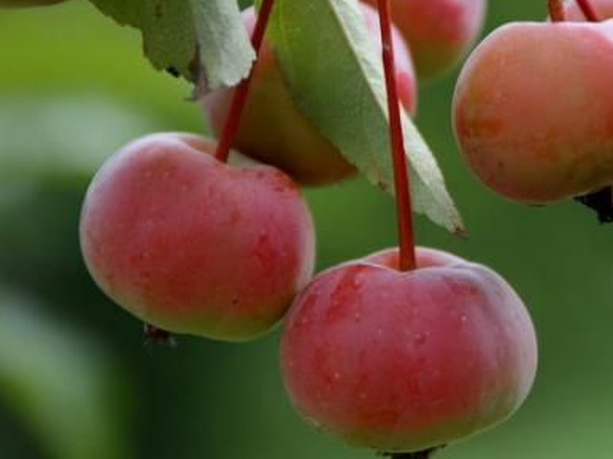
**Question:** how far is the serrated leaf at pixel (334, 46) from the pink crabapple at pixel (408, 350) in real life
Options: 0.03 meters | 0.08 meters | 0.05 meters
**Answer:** 0.05 meters

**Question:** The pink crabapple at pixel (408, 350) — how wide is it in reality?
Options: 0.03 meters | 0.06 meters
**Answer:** 0.03 meters

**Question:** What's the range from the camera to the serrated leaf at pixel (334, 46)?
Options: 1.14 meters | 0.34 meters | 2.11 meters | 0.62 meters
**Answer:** 0.34 meters

